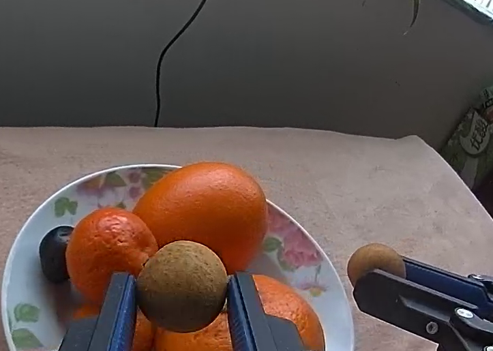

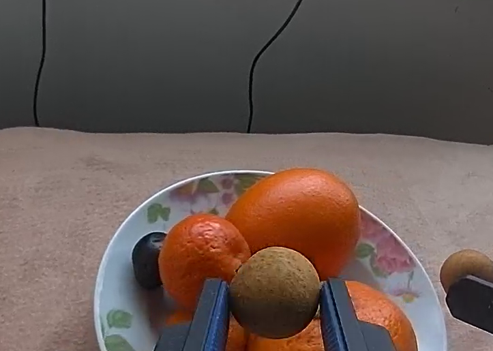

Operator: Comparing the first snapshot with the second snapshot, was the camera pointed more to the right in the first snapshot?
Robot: yes
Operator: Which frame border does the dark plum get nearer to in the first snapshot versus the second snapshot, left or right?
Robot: left
